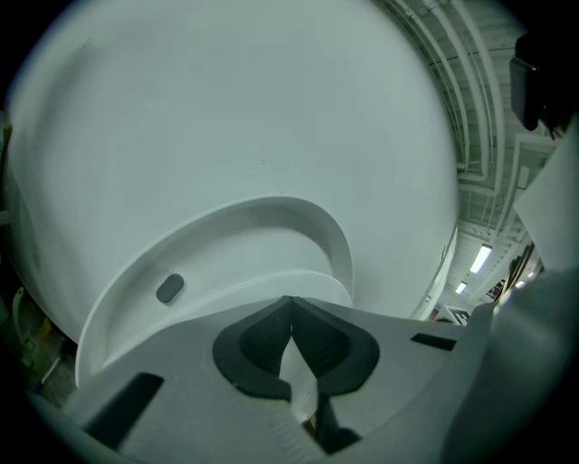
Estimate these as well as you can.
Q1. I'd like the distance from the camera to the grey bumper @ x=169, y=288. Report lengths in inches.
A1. 3.9

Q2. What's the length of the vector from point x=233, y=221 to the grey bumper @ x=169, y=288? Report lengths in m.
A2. 0.093

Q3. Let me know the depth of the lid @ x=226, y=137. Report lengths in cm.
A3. 11.2

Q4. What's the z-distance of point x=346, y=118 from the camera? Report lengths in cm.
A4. 16.0

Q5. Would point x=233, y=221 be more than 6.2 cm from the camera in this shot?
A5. Yes.

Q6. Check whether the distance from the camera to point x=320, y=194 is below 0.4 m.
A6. Yes.

